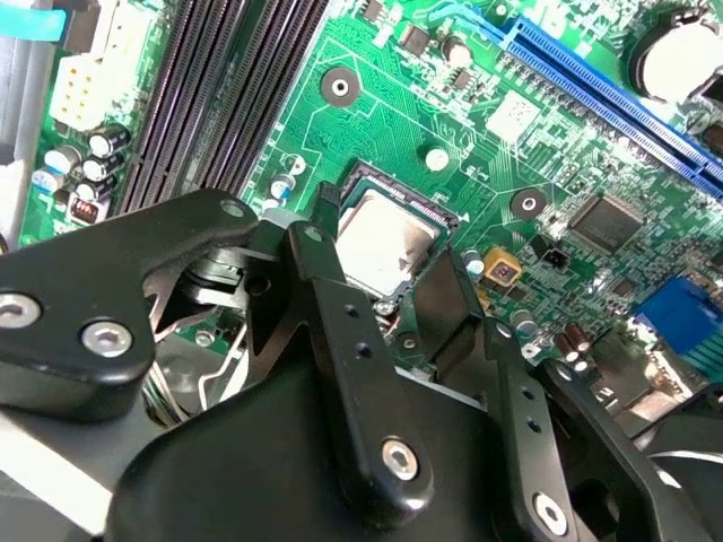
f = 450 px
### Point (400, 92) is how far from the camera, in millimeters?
Approximately 137 millimeters.

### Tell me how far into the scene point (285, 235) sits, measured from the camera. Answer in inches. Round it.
4 inches from the camera.

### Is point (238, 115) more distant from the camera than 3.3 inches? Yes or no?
yes

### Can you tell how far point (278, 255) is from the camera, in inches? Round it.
Estimated at 4 inches.

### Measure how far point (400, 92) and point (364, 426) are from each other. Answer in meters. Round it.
Around 0.11 meters, point to point.

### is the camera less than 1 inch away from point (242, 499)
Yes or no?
no

